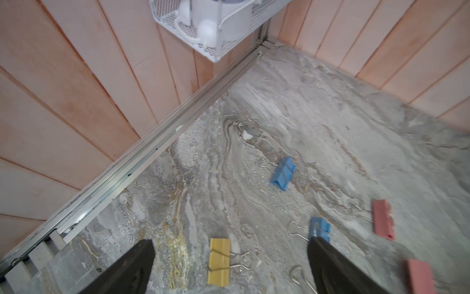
Keeping the pink clip located at 384,231 where it is, which way must the blue clip located at 286,167 be moved to reach it, right or left?
a. left
b. right
b.
Moving the pink clip located at 384,231 toward the blue clip located at 286,167: up or down, as seen in the picture?
a. up
b. down
a.
Estimate the width of the blue clip located at 286,167: is it above 5 cm?
a. No
b. Yes
a.
